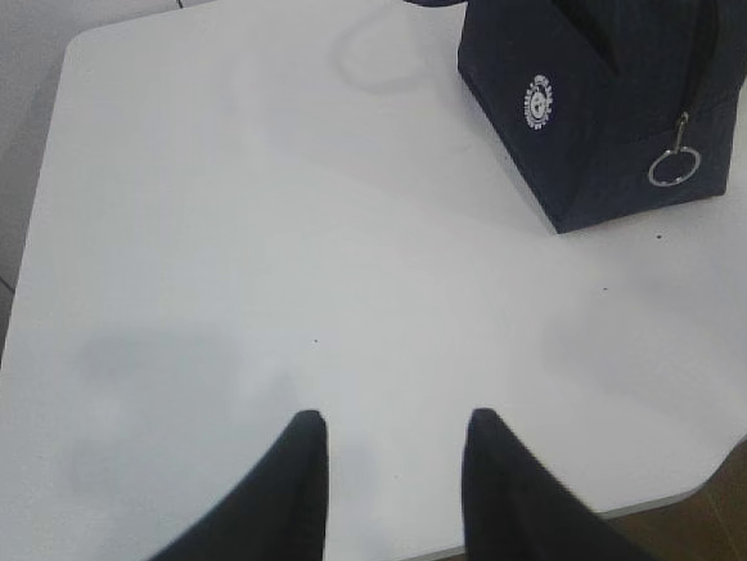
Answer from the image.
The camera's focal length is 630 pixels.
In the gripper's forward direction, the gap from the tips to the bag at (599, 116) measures 28.8 cm.
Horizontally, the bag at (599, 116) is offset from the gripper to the right.
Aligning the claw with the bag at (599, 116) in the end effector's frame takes 12.4 cm right and 3.6 cm up.
